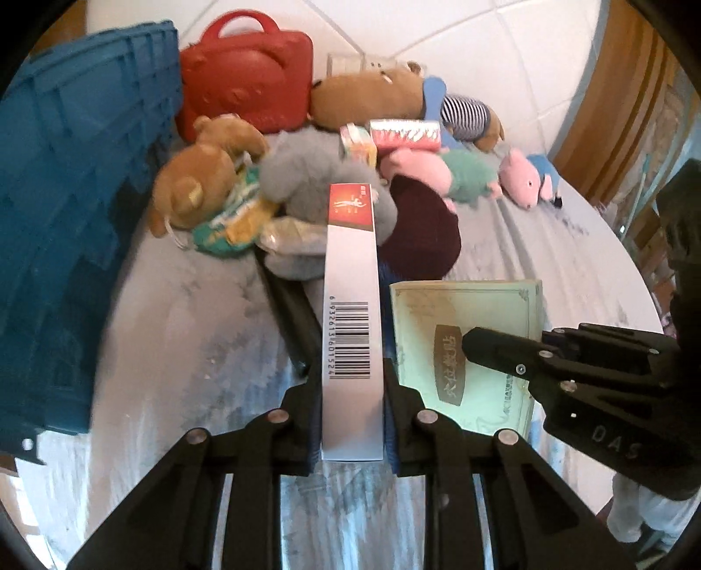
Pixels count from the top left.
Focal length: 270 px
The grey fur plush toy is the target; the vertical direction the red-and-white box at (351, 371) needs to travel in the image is up.
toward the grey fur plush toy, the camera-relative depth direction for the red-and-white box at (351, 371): farther
